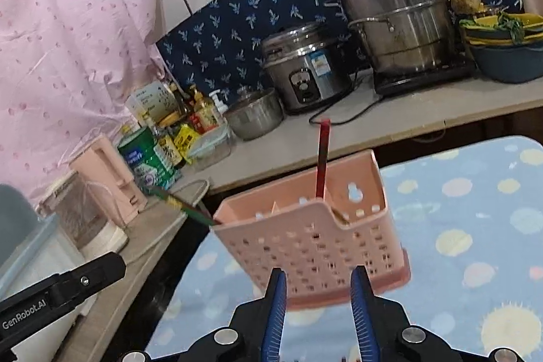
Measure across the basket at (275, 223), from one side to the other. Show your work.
True span ≈ 15.9 cm
Opposite edges: (288, 176), (329, 304)
Span in pixels = √((329 − 288)² + (304 − 176)²) = 134 px
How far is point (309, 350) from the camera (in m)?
0.313
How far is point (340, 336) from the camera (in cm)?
31.4
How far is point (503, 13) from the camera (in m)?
0.499
